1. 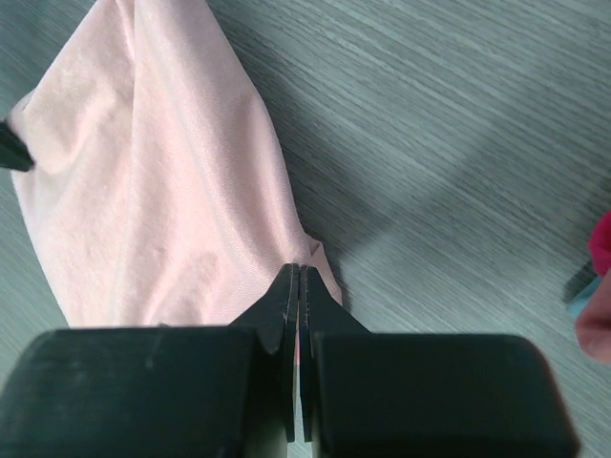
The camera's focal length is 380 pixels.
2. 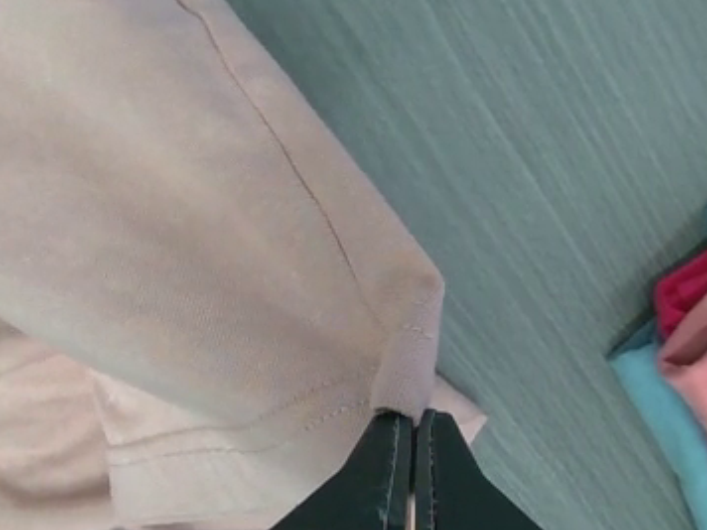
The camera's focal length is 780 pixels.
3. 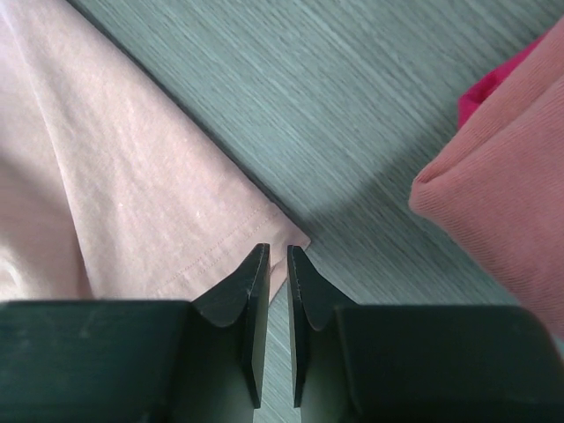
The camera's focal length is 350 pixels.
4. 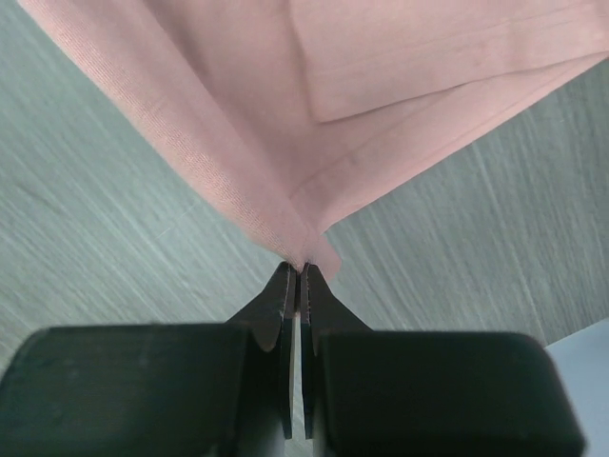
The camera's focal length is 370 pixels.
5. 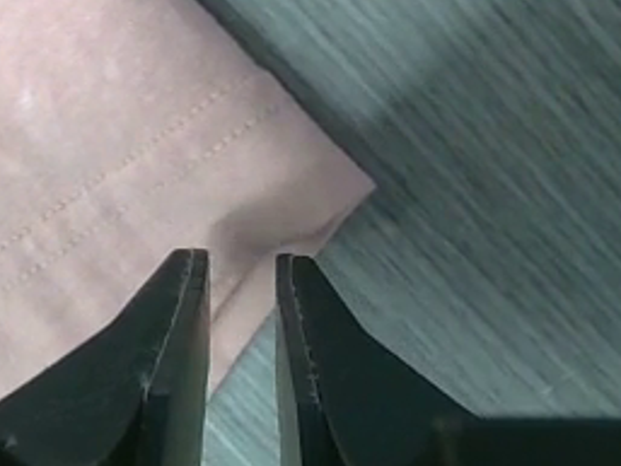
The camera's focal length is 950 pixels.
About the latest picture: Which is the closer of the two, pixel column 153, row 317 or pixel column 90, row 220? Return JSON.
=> {"estimate": "pixel column 153, row 317"}
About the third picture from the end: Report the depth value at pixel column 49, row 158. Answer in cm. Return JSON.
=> {"estimate_cm": 19.8}
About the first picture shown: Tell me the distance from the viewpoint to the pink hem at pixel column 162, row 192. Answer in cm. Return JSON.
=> {"estimate_cm": 23.2}
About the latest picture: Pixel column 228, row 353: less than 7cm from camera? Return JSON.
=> {"estimate": false}
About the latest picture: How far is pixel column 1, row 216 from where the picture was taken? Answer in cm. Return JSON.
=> {"estimate_cm": 16.6}
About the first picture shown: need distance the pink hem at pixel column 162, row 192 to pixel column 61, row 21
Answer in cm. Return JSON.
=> {"estimate_cm": 16.2}
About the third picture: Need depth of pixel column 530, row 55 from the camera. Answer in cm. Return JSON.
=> {"estimate_cm": 8.7}
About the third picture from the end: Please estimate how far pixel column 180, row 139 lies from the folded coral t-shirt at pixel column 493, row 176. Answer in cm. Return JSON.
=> {"estimate_cm": 13.6}
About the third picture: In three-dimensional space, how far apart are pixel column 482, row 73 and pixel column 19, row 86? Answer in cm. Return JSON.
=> {"estimate_cm": 23.5}
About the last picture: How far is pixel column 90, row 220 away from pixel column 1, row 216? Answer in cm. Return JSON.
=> {"estimate_cm": 1.7}
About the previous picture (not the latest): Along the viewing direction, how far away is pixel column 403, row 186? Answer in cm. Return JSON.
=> {"estimate_cm": 22.3}
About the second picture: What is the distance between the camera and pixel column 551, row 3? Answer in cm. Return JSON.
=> {"estimate_cm": 34.2}
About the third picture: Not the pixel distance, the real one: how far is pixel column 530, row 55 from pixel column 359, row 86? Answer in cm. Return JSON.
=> {"estimate_cm": 6.4}
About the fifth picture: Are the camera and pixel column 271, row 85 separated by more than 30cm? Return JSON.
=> {"estimate": false}
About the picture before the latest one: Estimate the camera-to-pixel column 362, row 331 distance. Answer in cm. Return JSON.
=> {"estimate_cm": 3.5}
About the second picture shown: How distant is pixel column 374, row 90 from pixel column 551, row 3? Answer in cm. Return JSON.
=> {"estimate_cm": 9.0}
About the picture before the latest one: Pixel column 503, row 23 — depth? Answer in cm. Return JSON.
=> {"estimate_cm": 19.4}
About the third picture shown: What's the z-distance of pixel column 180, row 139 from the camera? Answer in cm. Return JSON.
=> {"estimate_cm": 16.7}
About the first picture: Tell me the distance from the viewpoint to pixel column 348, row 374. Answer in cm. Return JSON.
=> {"estimate_cm": 3.3}
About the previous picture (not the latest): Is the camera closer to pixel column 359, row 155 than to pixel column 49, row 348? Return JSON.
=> {"estimate": false}
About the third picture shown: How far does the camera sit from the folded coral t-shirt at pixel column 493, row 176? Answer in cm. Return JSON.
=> {"estimate_cm": 7.6}
